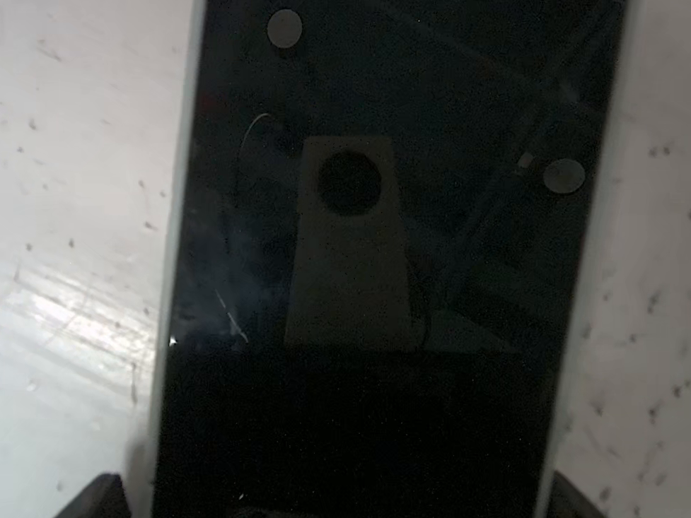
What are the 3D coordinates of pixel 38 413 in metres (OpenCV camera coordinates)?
(-0.063, 0.029, 0.098)

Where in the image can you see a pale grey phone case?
[177,248]

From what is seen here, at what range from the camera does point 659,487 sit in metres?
0.102

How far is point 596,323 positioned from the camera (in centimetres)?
9.7

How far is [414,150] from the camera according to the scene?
0.083 meters

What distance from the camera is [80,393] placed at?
0.319 feet

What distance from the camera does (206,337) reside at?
0.286 ft

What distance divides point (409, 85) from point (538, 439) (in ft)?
0.210

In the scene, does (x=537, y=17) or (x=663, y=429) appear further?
(x=663, y=429)

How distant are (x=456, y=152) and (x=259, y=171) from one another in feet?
0.114

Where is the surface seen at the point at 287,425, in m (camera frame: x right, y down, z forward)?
(-0.011, 0.028, 0.089)

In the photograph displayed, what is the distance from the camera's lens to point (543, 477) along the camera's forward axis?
0.092 meters

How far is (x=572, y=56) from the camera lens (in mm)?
80

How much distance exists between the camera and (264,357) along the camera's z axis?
87 millimetres

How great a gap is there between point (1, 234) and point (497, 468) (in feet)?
0.342

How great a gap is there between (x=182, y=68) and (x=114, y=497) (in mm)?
78
